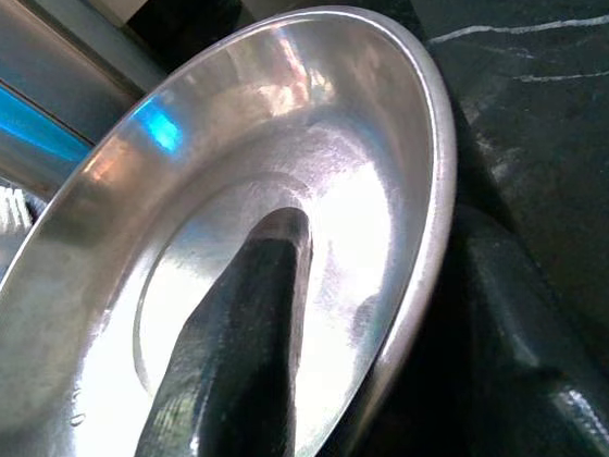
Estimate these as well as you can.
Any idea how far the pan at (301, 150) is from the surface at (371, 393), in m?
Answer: 0.114 m
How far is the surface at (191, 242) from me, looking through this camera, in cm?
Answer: 18.2 cm
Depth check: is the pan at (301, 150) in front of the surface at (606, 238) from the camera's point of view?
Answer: no
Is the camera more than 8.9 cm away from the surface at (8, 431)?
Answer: yes
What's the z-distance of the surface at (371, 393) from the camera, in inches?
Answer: 2.5 in
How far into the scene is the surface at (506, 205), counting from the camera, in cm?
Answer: 11.3 cm
